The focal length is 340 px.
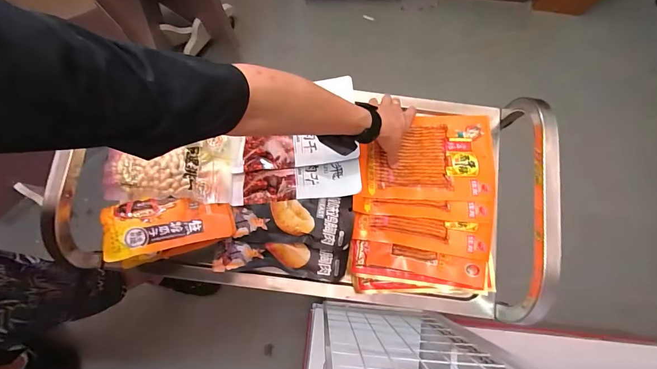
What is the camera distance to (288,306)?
4.338 ft

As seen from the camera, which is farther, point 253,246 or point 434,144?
point 434,144

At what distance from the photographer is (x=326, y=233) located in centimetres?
57.8

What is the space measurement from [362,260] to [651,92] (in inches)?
62.62

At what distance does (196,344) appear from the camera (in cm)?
126.2

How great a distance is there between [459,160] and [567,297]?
93.8 centimetres

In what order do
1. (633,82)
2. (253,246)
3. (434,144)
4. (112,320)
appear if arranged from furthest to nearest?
(633,82) > (112,320) > (434,144) > (253,246)

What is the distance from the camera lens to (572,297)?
1193mm

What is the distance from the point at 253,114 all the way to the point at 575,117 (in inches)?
70.13

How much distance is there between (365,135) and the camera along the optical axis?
19.25 inches

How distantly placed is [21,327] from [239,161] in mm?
425

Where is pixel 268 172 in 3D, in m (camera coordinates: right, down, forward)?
(-0.109, -0.022, 0.620)

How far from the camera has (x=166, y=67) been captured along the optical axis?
0.843 ft

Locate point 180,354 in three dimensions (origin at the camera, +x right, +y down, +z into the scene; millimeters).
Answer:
(-535, 618, 1244)

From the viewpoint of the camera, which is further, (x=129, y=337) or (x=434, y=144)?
(x=129, y=337)

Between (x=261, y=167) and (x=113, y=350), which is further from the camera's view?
(x=113, y=350)

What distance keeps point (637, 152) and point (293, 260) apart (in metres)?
1.657

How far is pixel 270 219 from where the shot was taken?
0.593 m

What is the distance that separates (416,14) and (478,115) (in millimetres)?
1040

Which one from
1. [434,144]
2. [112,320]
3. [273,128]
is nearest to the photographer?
[273,128]

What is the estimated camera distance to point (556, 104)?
1.604 metres

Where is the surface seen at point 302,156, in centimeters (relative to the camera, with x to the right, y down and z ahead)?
(-4.7, -5.0, 61.6)

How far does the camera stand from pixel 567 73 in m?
1.524
